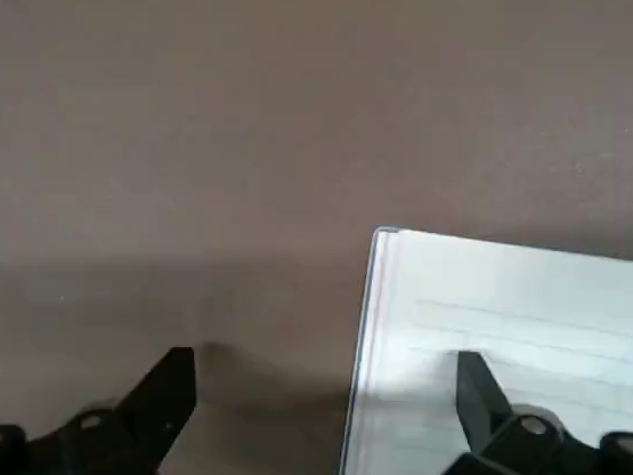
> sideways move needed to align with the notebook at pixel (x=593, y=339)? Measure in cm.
Right: 8.6 cm.
